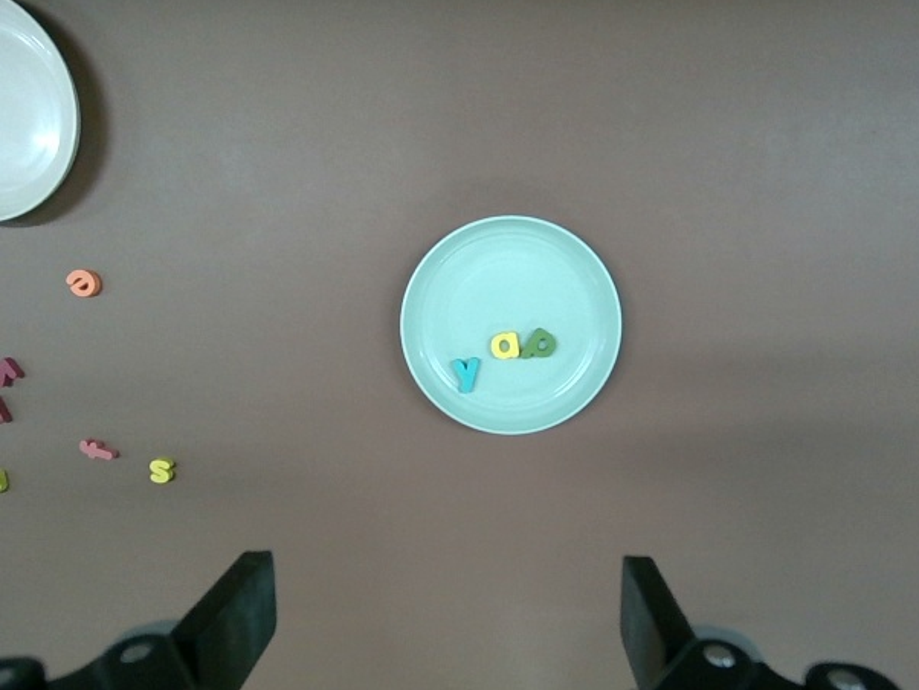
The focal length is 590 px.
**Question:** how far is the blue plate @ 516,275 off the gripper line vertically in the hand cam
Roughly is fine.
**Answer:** You need 0.09 meters up.

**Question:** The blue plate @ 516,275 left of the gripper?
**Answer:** no

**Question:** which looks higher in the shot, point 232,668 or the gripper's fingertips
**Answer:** In the shot, the gripper's fingertips appear higher than point 232,668.

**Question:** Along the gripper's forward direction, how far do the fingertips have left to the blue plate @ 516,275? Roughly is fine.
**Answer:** Still 0.39 meters.

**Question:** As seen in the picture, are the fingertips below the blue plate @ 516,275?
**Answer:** Yes.

